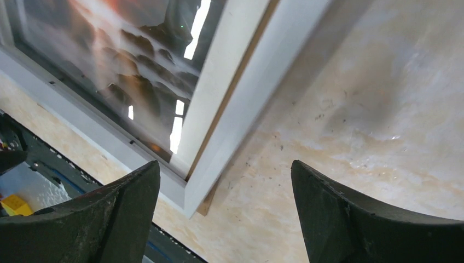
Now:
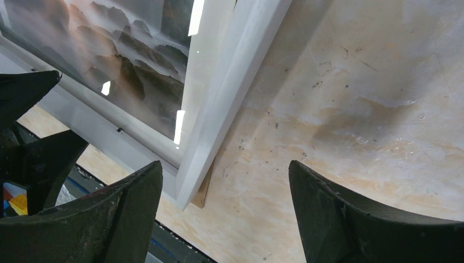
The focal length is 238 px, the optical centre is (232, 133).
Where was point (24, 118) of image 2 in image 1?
[31, 122]
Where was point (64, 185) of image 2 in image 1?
[63, 188]
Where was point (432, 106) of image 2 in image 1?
[412, 142]
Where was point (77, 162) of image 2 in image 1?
[81, 167]
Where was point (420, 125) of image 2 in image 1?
[403, 156]
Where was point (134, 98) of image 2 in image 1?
[149, 115]
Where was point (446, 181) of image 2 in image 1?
[422, 202]
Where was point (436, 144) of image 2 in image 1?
[415, 172]
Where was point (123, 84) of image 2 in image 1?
[141, 101]
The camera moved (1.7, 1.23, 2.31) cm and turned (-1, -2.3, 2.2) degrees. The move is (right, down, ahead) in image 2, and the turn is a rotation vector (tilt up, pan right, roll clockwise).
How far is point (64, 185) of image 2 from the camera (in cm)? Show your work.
In image 1: (63, 188)
Lens distortion: small
With the camera's turn undone = (63, 188) rotated by (1, 2.3, -2.2) degrees = (80, 188)
Shift in x = 80 - 64 = 16 px
Pixels from centre = 80 - 232 = -152 px
Depth = (focal length * move right - pixels from centre * move ahead) / shift = (238 * 1.7 - (-152) * 2.31) / 16 = (404.6 - (-351.12)) / 16 = 755.72 / 16 = 47.2 cm
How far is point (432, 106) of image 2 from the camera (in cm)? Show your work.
In image 1: (412, 142)
Lens distortion: small
With the camera's turn undone = (412, 142) rotated by (1, 2.3, -2.2) degrees = (428, 131)
Shift in y = 131 - 106 = 25 px
Pixels from centre = 131 - 133 = -2 px
Depth = (focal length * move down - pixels from centre * move ahead) / shift = (238 * 1.23 - (-2) * 2.31) / 25 = (292.74 - (-4.62)) / 25 = 297.36 / 25 = 11.9 cm
